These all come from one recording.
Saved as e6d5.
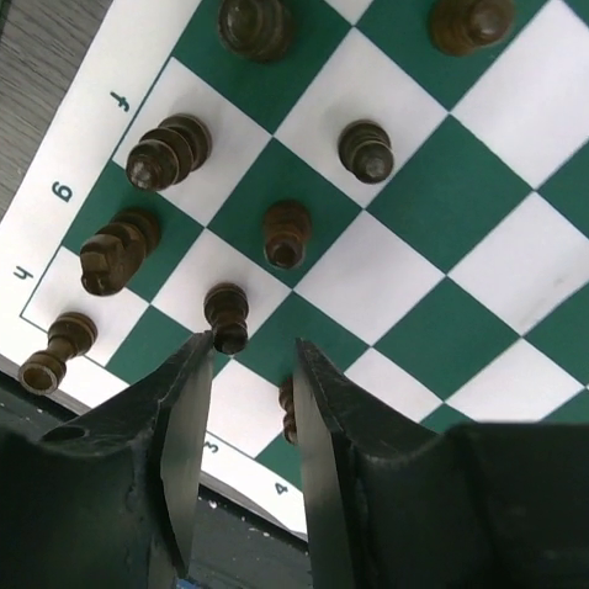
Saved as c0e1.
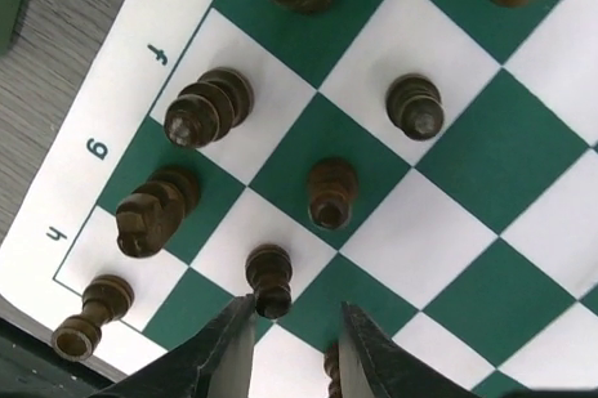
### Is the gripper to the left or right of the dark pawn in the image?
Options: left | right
right

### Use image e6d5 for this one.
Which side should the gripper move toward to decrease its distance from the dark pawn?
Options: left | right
left

